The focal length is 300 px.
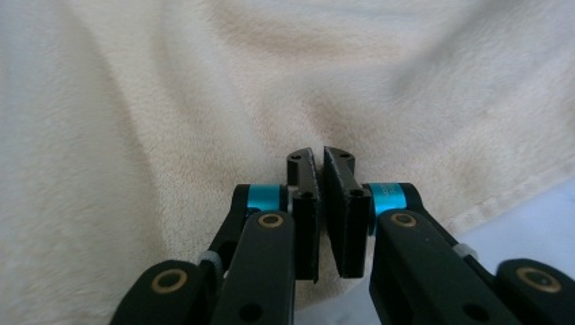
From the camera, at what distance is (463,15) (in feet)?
0.511

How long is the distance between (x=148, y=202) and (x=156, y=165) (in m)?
0.018

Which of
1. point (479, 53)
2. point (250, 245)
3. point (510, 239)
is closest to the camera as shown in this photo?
point (250, 245)

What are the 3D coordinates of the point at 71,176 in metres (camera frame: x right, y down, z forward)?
(-0.088, 0.006, 0.119)

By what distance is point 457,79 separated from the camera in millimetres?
131

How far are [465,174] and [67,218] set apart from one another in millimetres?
155

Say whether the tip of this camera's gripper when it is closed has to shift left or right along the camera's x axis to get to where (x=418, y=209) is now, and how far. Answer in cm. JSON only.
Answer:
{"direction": "right", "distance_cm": 2.7}

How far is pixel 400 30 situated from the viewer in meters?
0.152

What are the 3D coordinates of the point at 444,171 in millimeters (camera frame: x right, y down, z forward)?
(64, 4, 120)

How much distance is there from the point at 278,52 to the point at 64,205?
118mm

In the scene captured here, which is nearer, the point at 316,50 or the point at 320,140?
the point at 320,140

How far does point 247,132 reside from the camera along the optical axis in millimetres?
134

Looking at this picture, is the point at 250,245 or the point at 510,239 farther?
the point at 510,239

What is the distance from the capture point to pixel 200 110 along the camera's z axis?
5.47 inches

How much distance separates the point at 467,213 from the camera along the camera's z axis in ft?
0.378

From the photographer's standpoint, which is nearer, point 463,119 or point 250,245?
point 250,245

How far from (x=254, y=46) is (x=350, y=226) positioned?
4.59 inches

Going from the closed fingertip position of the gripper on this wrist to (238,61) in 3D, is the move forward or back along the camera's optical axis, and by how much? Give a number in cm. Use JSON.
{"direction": "forward", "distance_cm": 4.4}

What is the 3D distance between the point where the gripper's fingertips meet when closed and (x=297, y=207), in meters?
0.036

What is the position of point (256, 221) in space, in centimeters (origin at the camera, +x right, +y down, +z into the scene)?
(-0.7, 1.4, 6.8)

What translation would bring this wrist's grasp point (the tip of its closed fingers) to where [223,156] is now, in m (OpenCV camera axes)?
(-0.037, -0.009, 0.017)

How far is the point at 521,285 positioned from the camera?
52mm

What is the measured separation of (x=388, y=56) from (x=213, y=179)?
107 mm

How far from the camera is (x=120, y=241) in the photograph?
11.2 centimetres

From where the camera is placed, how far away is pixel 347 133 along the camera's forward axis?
0.128 metres

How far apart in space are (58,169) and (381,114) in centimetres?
13.6

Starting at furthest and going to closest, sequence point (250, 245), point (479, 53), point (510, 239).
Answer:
1. point (479, 53)
2. point (510, 239)
3. point (250, 245)
